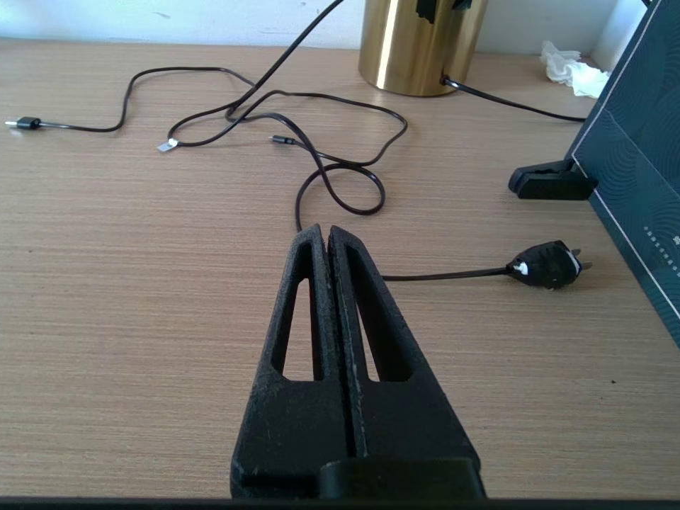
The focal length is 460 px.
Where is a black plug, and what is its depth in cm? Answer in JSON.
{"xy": [545, 266], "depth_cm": 30.6}
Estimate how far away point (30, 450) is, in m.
0.231
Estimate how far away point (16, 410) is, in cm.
24.5
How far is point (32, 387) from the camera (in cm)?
25.5
